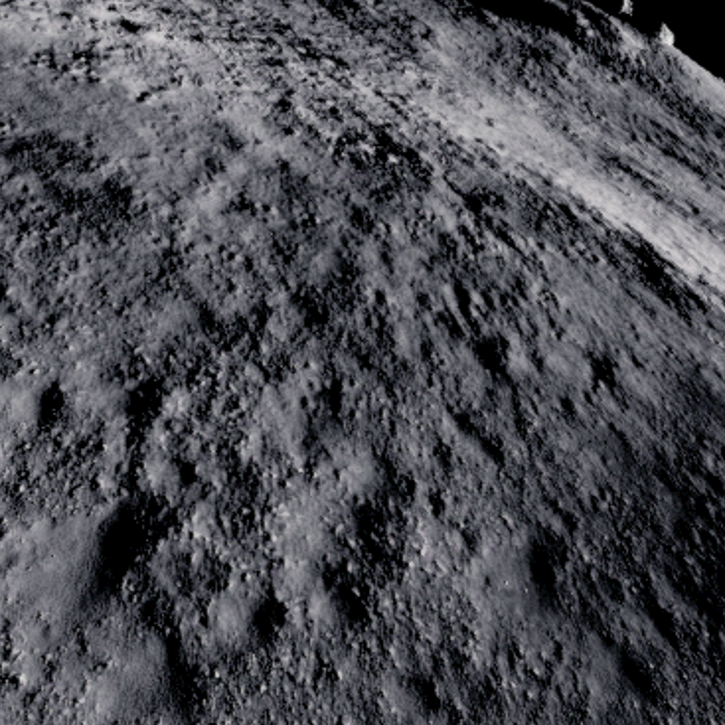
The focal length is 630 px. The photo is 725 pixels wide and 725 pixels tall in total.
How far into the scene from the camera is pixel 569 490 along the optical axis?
34.6 feet

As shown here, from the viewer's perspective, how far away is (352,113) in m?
23.5

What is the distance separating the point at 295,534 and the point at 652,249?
20.4m

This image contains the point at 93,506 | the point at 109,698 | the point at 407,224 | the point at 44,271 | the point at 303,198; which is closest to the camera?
the point at 109,698

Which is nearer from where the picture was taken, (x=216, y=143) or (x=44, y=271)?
(x=44, y=271)

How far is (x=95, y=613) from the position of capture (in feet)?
21.9

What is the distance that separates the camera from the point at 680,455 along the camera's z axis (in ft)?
40.6

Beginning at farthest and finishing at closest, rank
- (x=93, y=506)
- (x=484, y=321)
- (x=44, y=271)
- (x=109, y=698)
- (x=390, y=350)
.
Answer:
(x=484, y=321), (x=390, y=350), (x=44, y=271), (x=93, y=506), (x=109, y=698)

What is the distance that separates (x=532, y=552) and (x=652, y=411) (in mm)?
5765

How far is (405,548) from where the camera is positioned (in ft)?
28.2

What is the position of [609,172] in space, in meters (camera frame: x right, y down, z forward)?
(15.05, -11.40, 38.86)

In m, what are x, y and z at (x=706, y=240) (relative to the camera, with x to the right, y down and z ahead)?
(17.34, -6.09, 31.85)

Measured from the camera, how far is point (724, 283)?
23.5 m

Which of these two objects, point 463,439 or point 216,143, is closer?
point 463,439

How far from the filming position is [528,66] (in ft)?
195

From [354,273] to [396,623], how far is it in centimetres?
794

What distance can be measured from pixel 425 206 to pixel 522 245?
10.0ft

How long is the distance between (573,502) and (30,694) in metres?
8.11

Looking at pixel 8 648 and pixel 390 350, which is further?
pixel 390 350

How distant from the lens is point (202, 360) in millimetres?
10062

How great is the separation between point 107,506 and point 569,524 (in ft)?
22.6

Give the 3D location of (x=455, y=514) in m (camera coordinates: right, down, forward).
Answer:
(1.41, 2.31, 9.35)

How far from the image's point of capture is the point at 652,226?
28.6m
